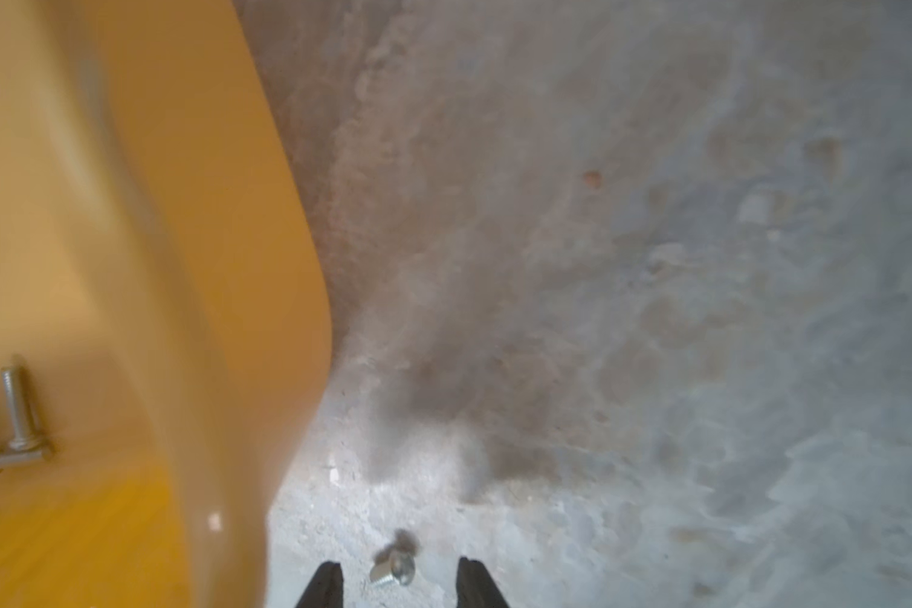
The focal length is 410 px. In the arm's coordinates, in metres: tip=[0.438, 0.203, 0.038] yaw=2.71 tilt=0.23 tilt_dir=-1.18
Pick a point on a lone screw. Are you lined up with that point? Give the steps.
Lone screw: pixel (394, 572)
Where the gripper would land: (414, 519)
Offset right in the picture: about -0.006 m
Offset up in the picture: about -0.018 m
Picture right, in the arm's axes = (cos(yaw), sin(yaw)) = (cos(2.71), sin(2.71)) = (-0.908, 0.418)
Picture up, in the arm's axes = (-sin(yaw), cos(yaw)) = (-0.418, -0.908)
Move = offset right * picture right + offset up * picture up = -0.006 * (-0.908, 0.418) + (-0.018) * (-0.418, -0.908) = (0.013, 0.014) m
Goal = tip + move = (0.438, 0.203) + (0.013, 0.014) = (0.451, 0.217) m
Distance to move = sqrt(0.013^2 + 0.014^2) = 0.019 m
Lined up (within 0.02 m)? 0.019 < 0.02, so yes
